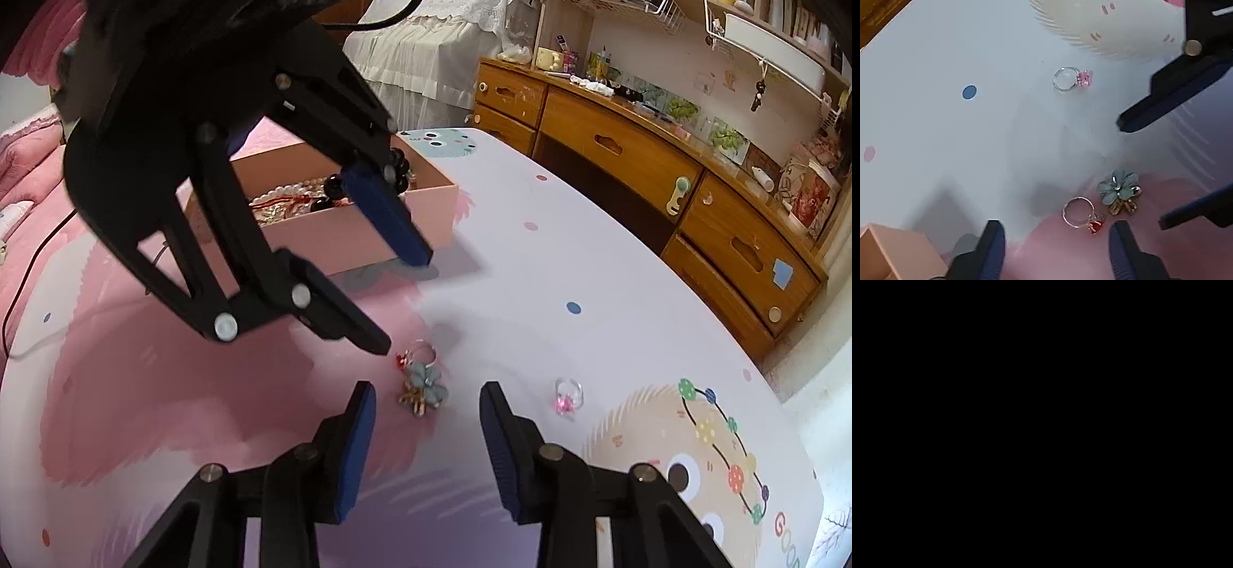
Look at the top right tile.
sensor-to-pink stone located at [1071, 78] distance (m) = 0.18
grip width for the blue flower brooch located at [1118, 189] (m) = 0.02
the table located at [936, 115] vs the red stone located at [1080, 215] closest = red stone
